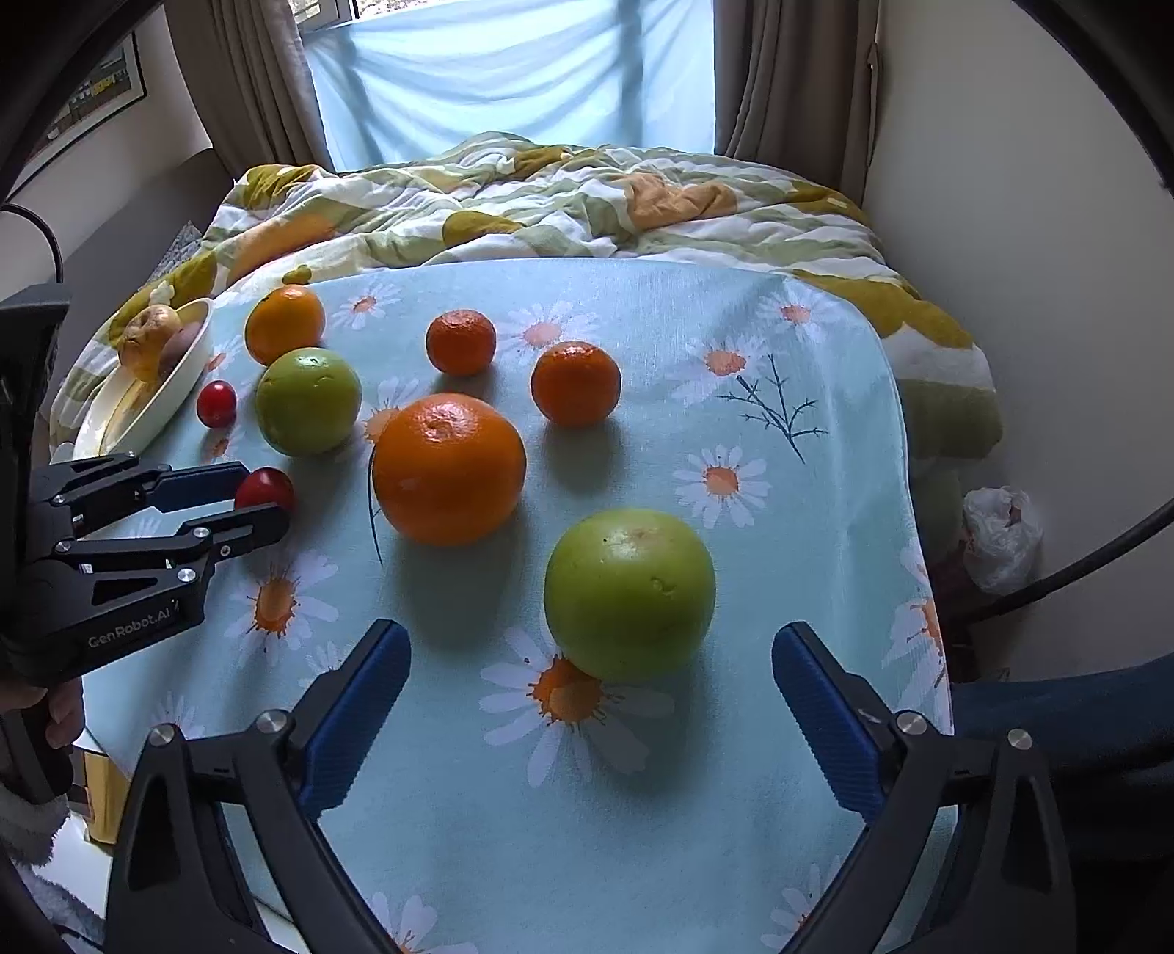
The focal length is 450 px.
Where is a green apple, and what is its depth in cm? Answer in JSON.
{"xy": [629, 592], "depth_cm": 11.4}
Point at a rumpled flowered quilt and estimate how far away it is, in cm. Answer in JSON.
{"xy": [528, 199], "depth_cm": 75.8}
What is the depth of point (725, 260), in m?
0.59
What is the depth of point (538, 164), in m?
0.85
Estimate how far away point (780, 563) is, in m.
0.16
